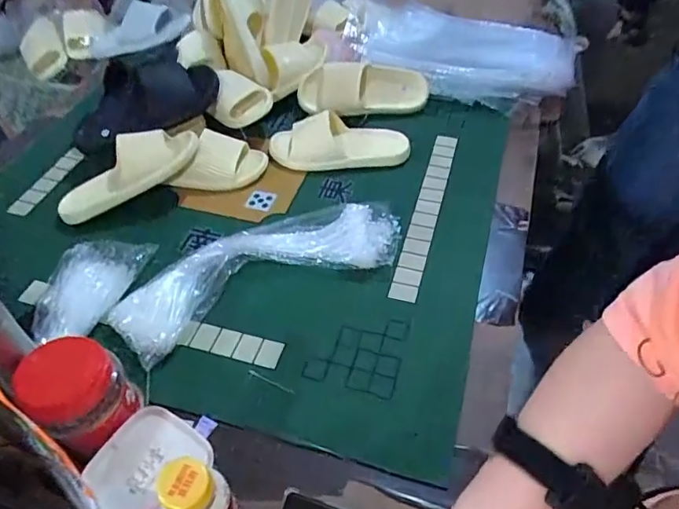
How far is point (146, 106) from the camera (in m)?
0.888
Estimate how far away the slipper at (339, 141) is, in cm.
92.6
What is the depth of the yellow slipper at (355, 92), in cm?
102.5
